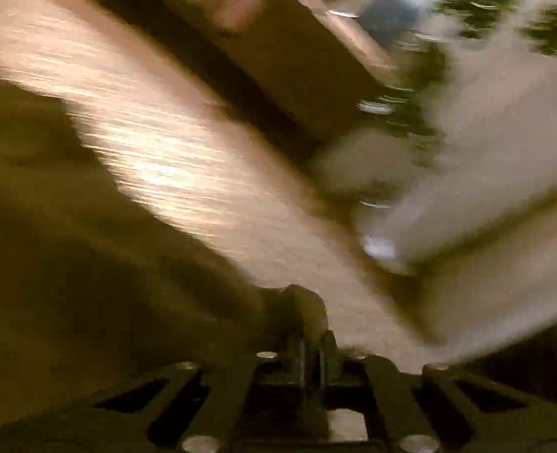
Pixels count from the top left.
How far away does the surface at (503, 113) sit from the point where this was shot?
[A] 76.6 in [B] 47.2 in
[B]
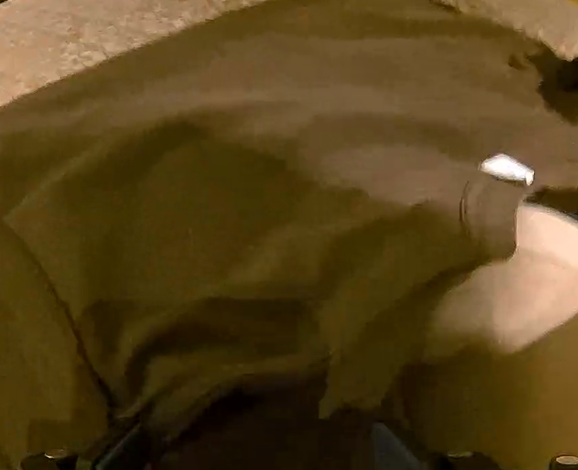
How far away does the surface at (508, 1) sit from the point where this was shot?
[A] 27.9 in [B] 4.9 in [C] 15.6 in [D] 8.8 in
[A]
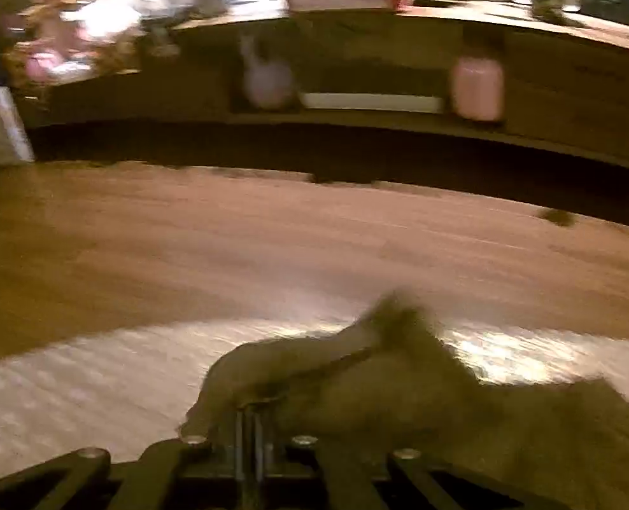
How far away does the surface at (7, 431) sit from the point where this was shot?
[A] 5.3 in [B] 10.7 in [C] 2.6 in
[B]
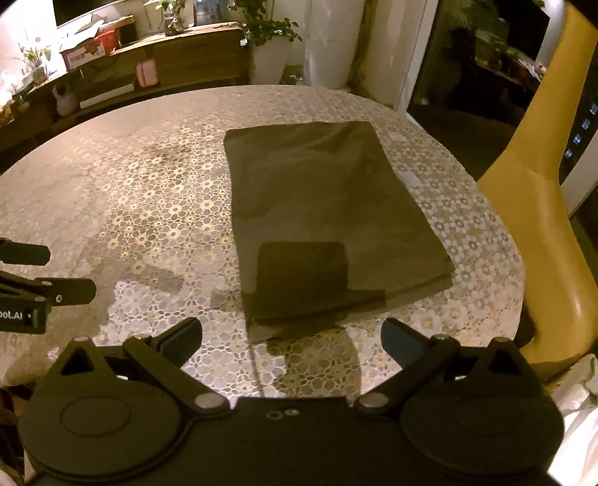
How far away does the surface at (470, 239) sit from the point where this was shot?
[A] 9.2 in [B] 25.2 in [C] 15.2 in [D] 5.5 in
[C]
